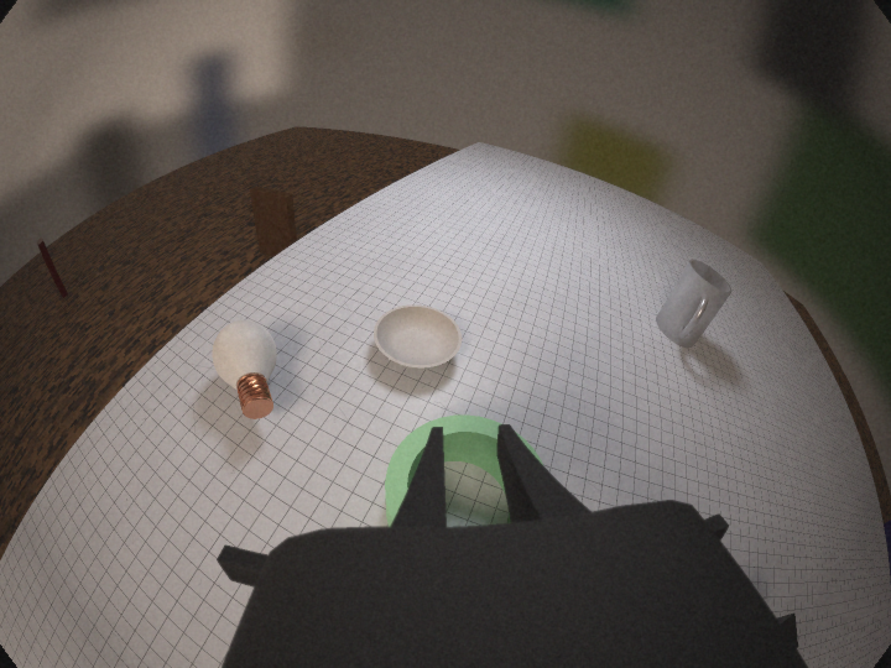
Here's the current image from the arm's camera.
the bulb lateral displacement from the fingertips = 0.157 m to the left
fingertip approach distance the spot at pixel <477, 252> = 0.386 m
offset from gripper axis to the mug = 0.315 m to the right; 0.007 m up
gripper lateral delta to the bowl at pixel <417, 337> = 0.031 m to the left
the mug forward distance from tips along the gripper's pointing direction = 0.250 m
